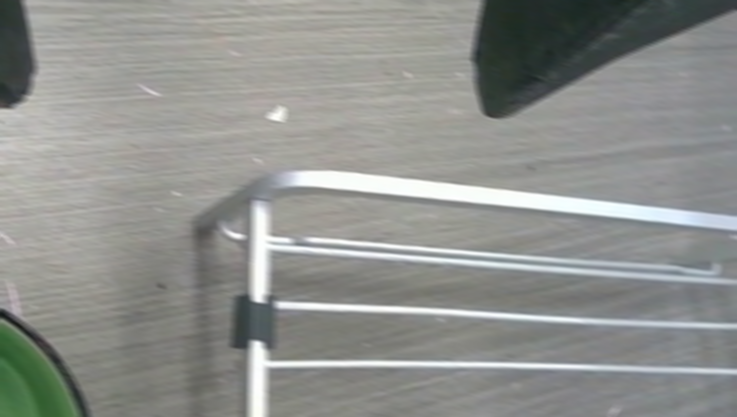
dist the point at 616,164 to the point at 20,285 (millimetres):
346
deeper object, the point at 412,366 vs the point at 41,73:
point at 412,366
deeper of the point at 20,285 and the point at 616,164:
point at 616,164
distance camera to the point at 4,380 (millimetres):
281
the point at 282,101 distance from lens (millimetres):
381
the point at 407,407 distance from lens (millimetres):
378
